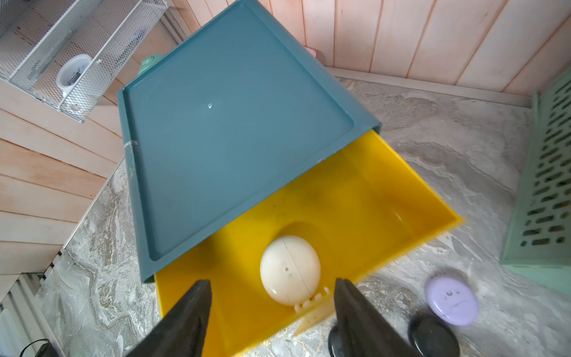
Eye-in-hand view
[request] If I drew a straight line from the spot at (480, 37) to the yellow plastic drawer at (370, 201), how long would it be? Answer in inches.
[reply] Approx. 13.6 in
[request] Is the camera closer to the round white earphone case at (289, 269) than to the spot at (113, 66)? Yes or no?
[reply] Yes
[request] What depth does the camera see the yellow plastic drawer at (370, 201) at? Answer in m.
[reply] Approx. 0.157 m
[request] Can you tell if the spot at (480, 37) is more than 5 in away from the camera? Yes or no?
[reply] Yes
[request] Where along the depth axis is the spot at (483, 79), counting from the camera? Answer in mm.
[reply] Approx. 337 mm
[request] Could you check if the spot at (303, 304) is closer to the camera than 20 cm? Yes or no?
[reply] Yes
